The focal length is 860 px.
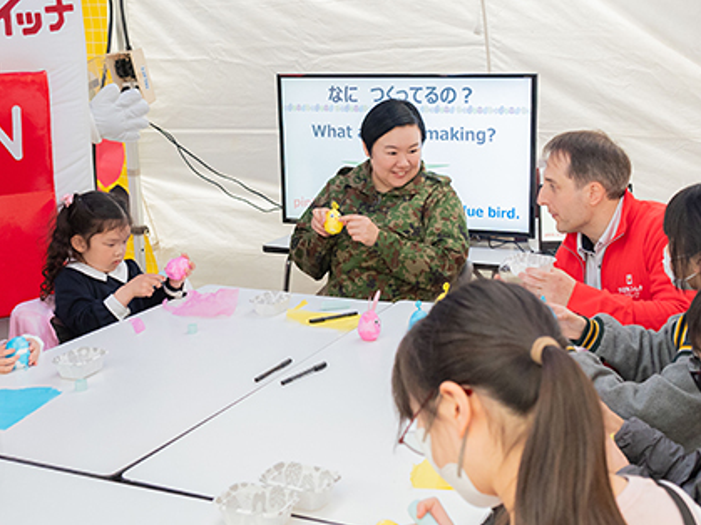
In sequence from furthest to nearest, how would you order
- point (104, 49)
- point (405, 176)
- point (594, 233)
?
point (104, 49) > point (405, 176) > point (594, 233)

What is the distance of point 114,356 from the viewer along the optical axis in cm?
224

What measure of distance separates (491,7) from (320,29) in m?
0.90

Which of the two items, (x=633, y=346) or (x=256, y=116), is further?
(x=256, y=116)

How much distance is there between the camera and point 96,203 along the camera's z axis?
2.69 metres

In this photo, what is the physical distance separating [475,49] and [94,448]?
3.20 m

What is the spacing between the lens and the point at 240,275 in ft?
16.9

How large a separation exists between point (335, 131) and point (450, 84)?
59 cm

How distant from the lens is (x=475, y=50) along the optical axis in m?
4.32

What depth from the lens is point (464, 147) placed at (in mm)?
3883

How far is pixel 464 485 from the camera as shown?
3.64 ft

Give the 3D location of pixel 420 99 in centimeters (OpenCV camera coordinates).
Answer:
(32, -74, 397)

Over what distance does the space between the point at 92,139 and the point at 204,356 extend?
179cm

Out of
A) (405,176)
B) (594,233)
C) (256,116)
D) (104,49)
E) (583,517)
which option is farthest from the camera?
(256,116)

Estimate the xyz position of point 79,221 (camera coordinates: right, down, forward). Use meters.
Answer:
(-0.86, -0.13, 2.69)

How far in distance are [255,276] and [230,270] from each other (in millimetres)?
186

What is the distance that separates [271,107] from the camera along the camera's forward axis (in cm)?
480

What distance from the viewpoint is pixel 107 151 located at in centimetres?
421

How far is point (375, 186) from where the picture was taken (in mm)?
3203

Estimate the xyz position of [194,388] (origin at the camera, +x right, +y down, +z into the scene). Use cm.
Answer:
(-37, 30, 200)

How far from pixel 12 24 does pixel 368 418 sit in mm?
2272

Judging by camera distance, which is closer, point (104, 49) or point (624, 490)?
point (624, 490)

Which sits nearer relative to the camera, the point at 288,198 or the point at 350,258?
the point at 350,258
